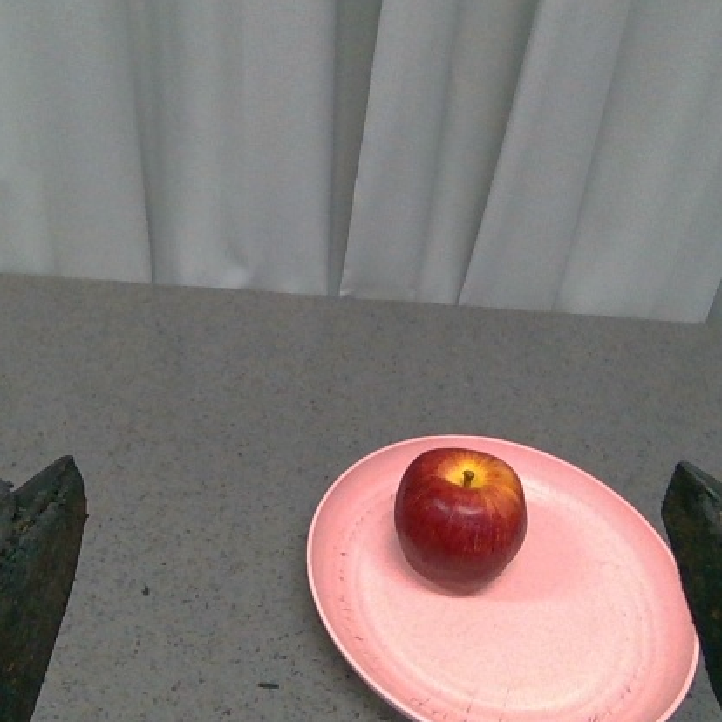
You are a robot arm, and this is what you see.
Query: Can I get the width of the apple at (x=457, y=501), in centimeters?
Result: 7.5 centimeters.
